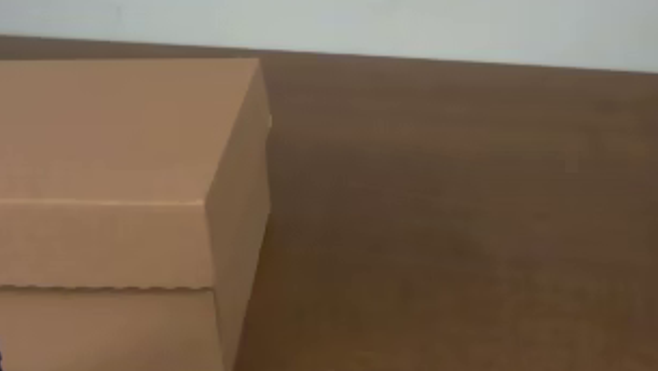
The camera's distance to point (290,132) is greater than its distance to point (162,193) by 9.5 in.
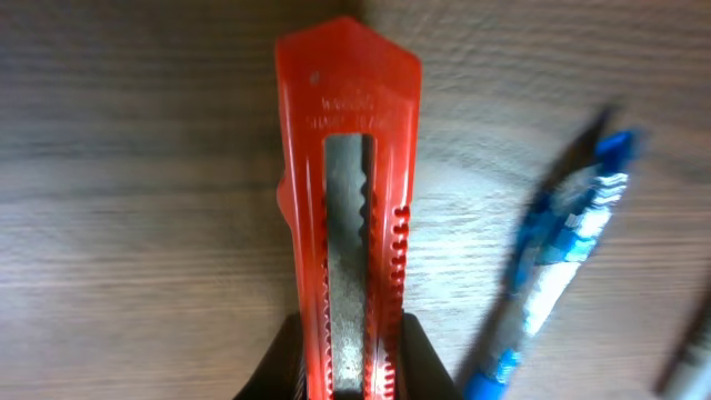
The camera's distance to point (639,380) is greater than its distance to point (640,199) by 1.8 in.
